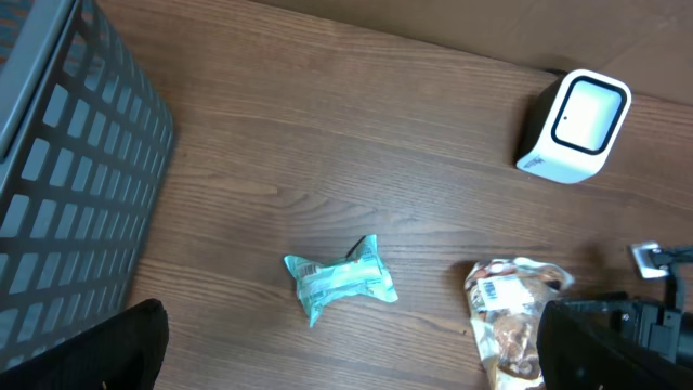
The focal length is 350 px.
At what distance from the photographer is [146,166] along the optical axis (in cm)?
38.1

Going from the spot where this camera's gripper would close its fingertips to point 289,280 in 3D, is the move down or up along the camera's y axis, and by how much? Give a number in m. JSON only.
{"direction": "down", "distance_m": 0.071}

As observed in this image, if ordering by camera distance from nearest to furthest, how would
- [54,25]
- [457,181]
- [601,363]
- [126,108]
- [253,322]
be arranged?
1. [601,363]
2. [54,25]
3. [126,108]
4. [253,322]
5. [457,181]

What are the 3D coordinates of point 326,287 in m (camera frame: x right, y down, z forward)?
(-0.026, 0.104, 0.402)

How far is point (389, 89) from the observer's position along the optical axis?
1.619ft

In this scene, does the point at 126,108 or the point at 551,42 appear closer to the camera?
the point at 126,108

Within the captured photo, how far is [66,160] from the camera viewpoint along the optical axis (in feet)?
0.809

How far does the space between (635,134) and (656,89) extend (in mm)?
68

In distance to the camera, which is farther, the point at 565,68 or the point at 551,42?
the point at 565,68

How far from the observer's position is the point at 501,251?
0.469 meters

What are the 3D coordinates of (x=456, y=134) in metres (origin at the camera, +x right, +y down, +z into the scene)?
(0.150, -0.086, 0.491)

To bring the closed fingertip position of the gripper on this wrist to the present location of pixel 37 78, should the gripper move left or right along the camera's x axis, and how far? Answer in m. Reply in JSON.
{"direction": "left", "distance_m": 0.169}

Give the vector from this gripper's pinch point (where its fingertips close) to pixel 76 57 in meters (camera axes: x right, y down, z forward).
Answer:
(-0.183, -0.127, 0.139)

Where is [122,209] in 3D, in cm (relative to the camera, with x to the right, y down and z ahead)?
(-22.5, 1.3, 34.8)

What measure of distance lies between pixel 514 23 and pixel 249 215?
415 millimetres

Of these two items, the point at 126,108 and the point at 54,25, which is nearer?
the point at 54,25

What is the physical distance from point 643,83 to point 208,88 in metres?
0.610

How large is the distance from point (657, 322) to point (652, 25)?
326mm

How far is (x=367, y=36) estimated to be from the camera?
0.504 metres

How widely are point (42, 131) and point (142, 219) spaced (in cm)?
20.7

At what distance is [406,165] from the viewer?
18.82 inches

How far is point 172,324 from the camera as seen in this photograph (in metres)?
0.425

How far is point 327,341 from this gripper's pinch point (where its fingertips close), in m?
0.371

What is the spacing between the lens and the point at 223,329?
0.428 m

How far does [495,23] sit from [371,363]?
458 millimetres

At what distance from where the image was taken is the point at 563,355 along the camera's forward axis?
0.261ft

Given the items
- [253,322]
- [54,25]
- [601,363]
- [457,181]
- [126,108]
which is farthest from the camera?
[457,181]
